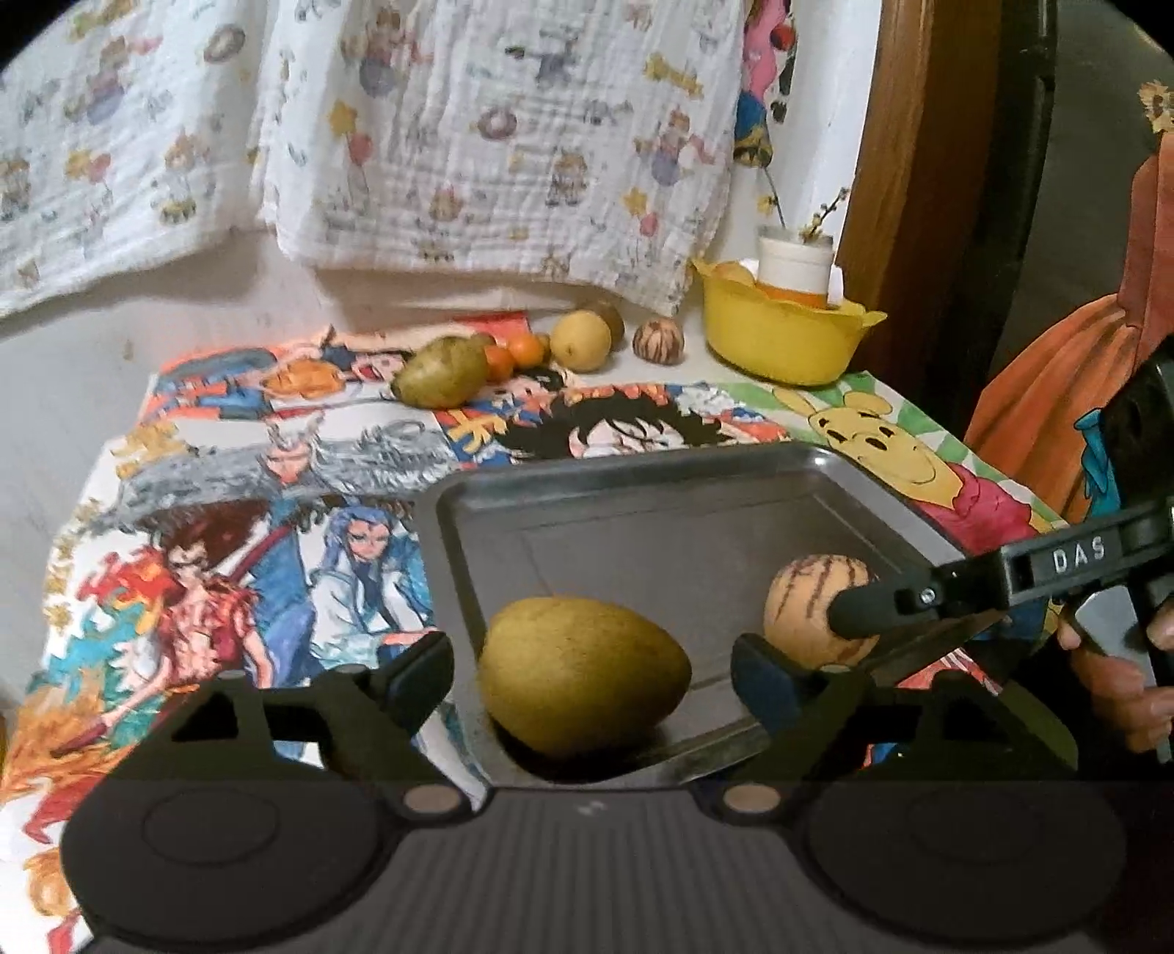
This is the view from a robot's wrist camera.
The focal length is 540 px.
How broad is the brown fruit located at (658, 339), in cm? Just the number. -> 5.3
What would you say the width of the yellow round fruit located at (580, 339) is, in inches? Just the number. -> 2.2
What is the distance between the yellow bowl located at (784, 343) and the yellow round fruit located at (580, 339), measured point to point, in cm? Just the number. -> 20.5
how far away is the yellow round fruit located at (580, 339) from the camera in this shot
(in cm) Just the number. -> 46.8
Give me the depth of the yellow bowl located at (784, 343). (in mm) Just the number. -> 501
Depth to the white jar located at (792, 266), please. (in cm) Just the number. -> 48.8
